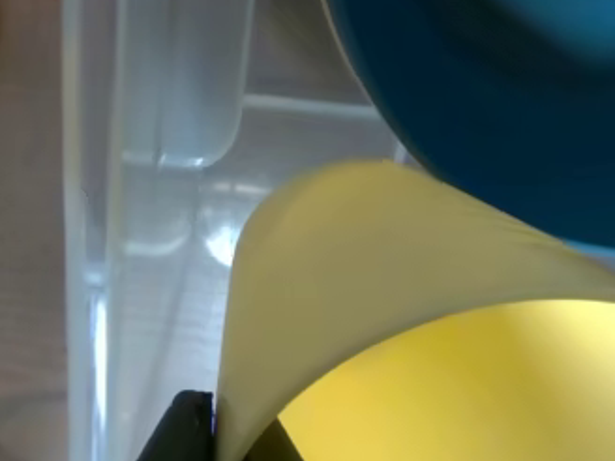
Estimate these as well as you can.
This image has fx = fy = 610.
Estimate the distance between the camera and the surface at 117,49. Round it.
Its depth is about 21 cm.
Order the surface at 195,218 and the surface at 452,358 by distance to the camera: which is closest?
The closer one is the surface at 452,358.
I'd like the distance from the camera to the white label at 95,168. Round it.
I can't answer that: there isn't a white label in the photo.
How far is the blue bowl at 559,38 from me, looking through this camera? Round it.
It's roughly 22 cm from the lens.
